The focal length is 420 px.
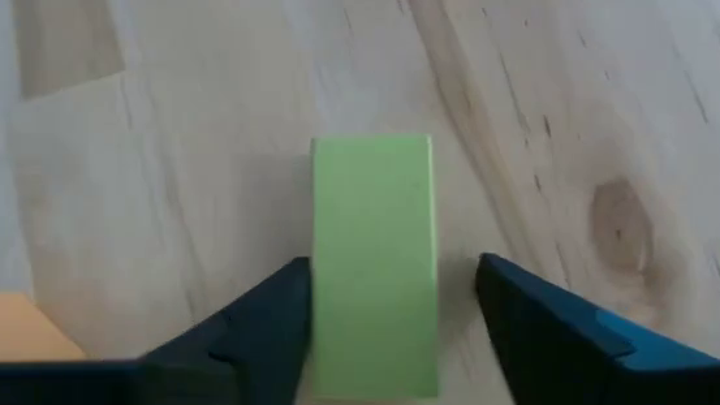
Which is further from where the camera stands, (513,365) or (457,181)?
(457,181)

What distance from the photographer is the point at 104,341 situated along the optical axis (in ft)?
0.359

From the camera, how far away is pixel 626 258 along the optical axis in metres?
0.107

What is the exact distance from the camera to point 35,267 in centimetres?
11.3

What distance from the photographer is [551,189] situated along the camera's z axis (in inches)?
4.31

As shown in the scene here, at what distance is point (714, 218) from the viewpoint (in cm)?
10.7

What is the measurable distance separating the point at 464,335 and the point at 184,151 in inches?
3.45

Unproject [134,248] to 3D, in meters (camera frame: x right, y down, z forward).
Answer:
(-0.060, 0.012, 0.112)

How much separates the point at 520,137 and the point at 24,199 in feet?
0.446

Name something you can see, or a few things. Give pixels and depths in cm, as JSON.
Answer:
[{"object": "lime green bar", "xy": [374, 297], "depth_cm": 8.8}]

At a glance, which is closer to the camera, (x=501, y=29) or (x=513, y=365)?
(x=513, y=365)

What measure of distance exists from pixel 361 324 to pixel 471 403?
4.1 centimetres

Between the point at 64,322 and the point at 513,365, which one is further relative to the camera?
the point at 64,322

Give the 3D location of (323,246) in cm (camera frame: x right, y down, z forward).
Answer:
(-0.8, 0.9, 9.0)

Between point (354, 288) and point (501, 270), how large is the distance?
33 mm

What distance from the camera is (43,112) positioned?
0.118 meters

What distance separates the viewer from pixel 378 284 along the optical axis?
0.289 ft

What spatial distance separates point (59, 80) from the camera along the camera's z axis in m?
0.119
